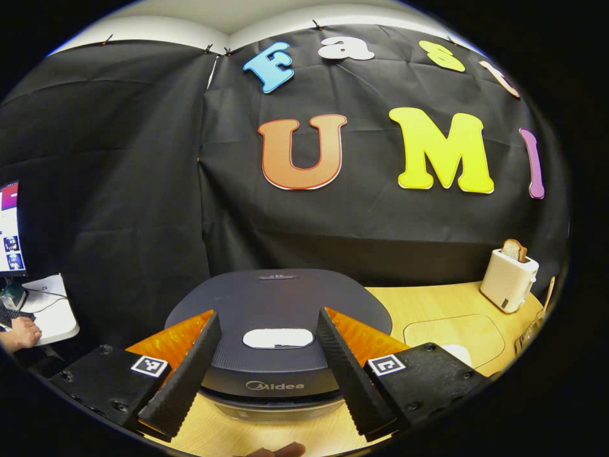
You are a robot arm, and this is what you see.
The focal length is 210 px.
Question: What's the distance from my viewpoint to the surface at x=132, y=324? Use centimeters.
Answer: About 53.5 centimeters.

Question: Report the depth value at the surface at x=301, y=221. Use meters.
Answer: About 0.613 meters.

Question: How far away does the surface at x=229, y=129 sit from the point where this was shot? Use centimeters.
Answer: About 65.7 centimeters.

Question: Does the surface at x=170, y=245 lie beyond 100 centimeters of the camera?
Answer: No.

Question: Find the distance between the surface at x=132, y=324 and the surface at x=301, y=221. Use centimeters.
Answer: About 85.5 centimeters.

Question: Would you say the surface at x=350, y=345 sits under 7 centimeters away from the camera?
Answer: No.

